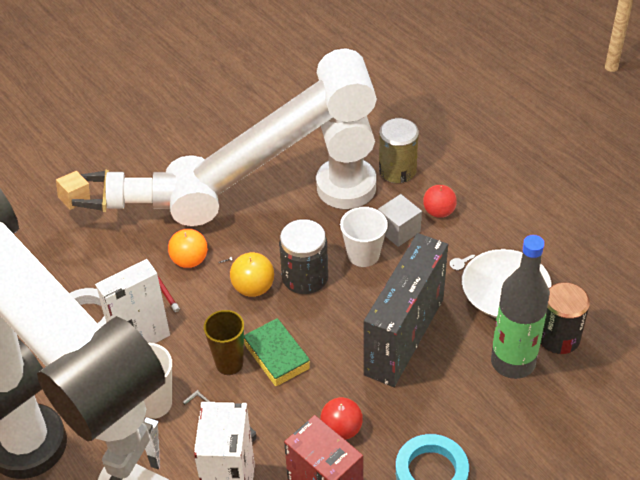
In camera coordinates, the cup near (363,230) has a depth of 2.05 m.
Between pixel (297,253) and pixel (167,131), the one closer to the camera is pixel (297,253).
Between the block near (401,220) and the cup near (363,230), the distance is 0.07 m.
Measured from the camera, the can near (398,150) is 2.11 m away.
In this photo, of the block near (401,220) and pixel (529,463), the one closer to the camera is pixel (529,463).
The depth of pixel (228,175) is 2.01 m.
